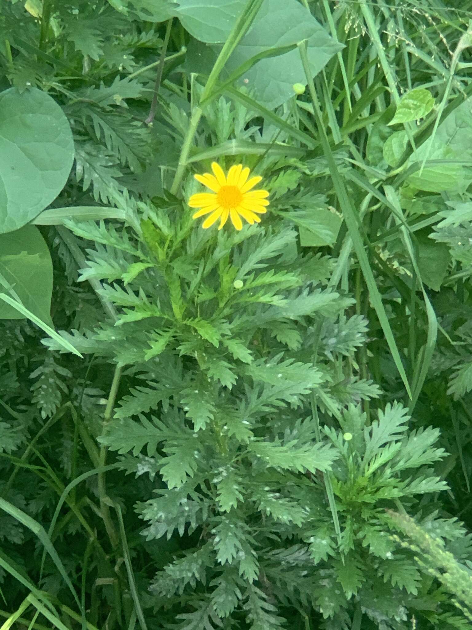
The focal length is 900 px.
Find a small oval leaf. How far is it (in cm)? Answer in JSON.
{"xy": [413, 106], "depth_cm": 68.6}
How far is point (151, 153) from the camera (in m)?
0.662
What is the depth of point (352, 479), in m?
0.633
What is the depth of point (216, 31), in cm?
64.5
